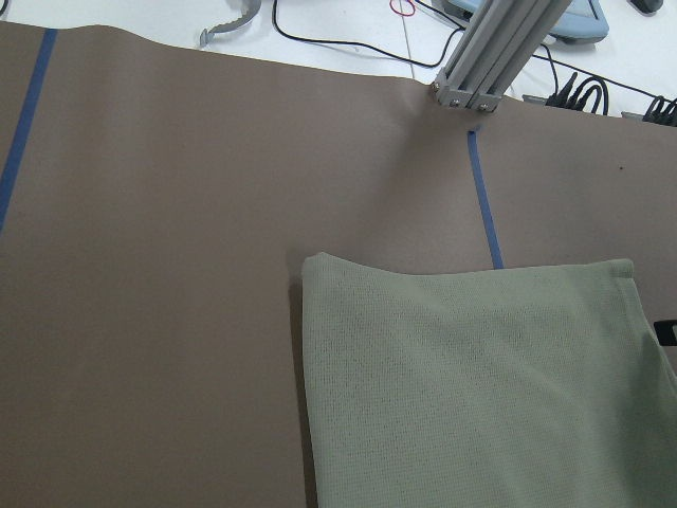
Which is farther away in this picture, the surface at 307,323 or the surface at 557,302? the surface at 557,302
